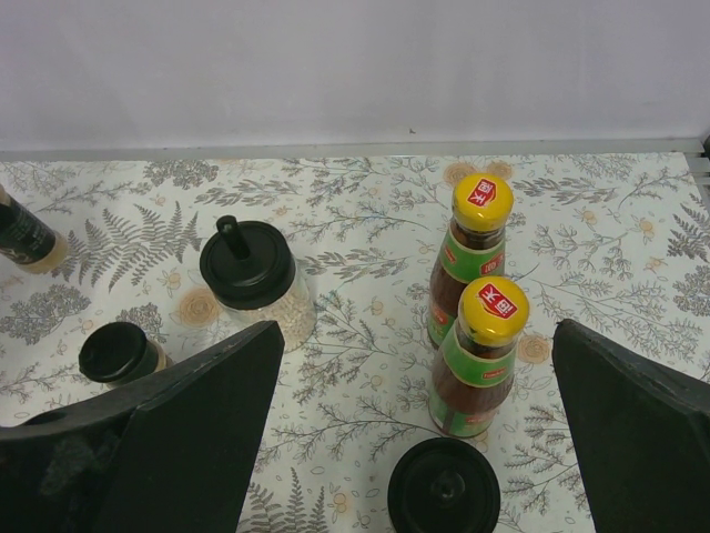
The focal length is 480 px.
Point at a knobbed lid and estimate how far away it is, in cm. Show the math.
Pixel: (247, 261)
Endpoints: (207, 244), (290, 286)
Size in the image = √((290 − 207)² + (286 − 244)²) = 93 px
True size ≈ 6.6 cm
Distance = focal length × true size / size in the image = 480 × 6.6 / 93 = 34.1 cm
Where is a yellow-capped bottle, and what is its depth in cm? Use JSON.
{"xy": [469, 260], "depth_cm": 28.7}
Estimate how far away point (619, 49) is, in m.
0.462
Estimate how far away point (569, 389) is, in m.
0.133
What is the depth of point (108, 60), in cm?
45.0
